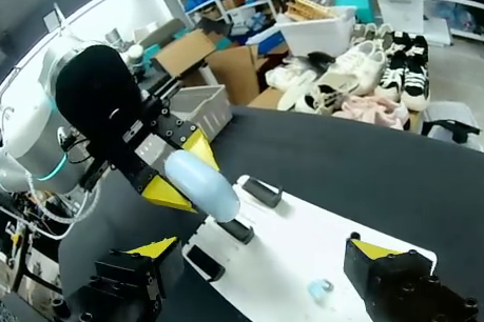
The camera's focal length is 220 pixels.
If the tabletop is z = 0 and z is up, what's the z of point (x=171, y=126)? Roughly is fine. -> It's 0.18 metres up.
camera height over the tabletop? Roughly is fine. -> It's 0.25 metres up.
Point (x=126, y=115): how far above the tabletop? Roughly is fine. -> Its height is 0.21 metres.
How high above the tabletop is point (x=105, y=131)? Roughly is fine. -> Its height is 0.21 metres.
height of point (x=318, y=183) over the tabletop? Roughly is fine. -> Its height is 0.00 metres.
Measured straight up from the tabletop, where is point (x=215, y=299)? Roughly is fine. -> Its height is 0.00 metres.
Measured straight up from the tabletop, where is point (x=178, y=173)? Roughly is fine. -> It's 0.18 metres up.
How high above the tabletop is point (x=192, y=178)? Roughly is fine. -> Its height is 0.18 metres.
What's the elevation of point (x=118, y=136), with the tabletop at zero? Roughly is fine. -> Its height is 0.20 metres.
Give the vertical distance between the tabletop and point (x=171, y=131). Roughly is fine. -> It's 0.18 metres up.
